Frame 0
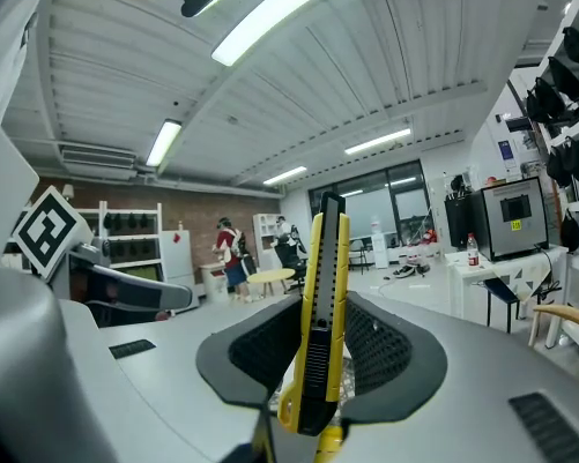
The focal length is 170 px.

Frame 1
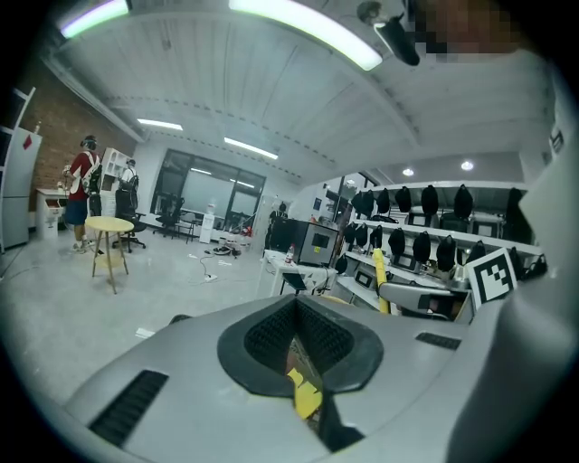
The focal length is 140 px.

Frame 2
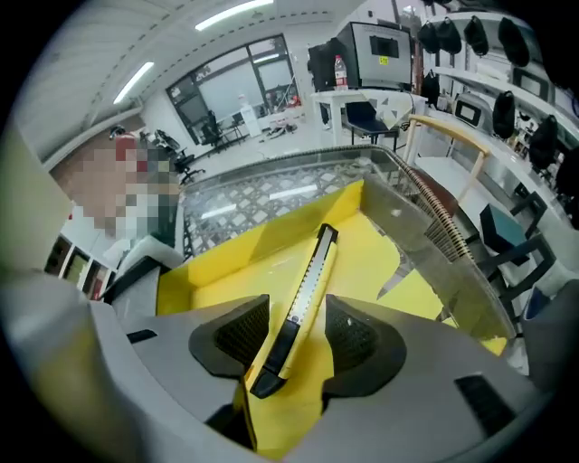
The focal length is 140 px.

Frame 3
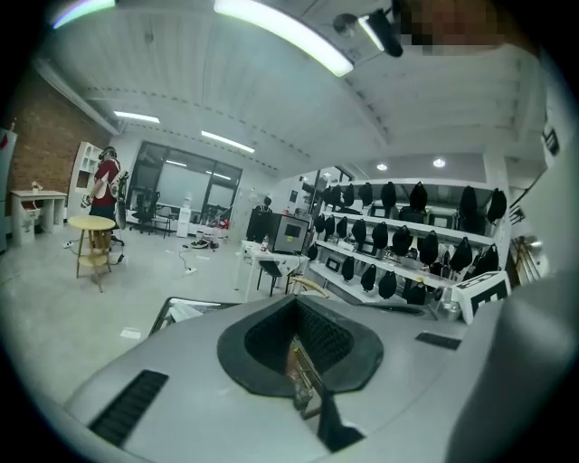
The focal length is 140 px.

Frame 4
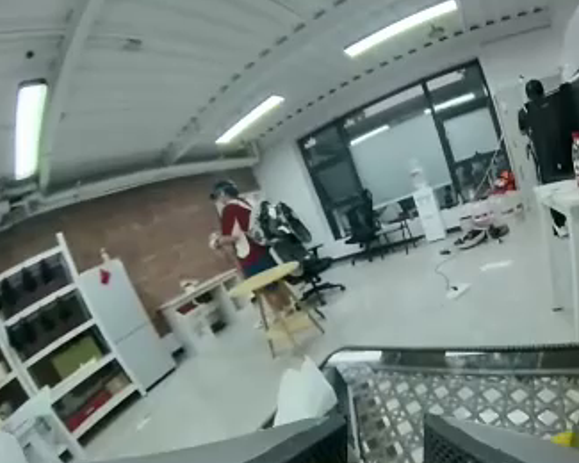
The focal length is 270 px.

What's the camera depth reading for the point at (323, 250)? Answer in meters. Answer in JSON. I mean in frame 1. {"result_m": 1.51}
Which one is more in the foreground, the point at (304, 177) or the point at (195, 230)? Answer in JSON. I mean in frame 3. {"result": "point at (195, 230)"}
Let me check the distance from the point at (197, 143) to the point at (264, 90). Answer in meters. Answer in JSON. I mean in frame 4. {"result_m": 1.40}
